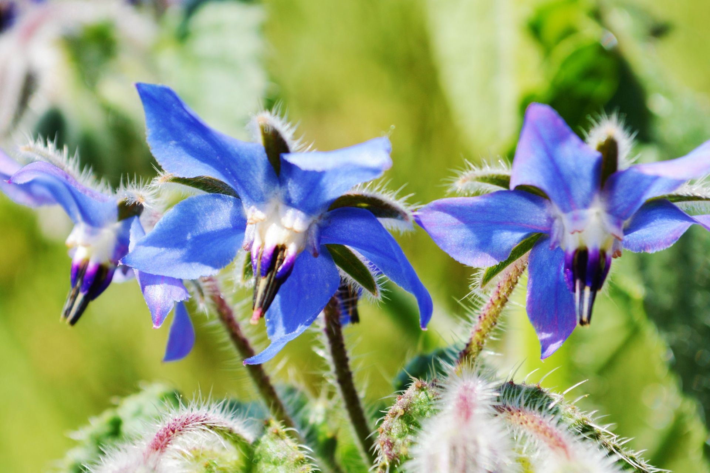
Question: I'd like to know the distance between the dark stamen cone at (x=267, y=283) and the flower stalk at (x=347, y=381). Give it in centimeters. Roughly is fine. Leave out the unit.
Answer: 2

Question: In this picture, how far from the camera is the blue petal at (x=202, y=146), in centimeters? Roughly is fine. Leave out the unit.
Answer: 8

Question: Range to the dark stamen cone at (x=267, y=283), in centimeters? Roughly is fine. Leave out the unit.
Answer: 8

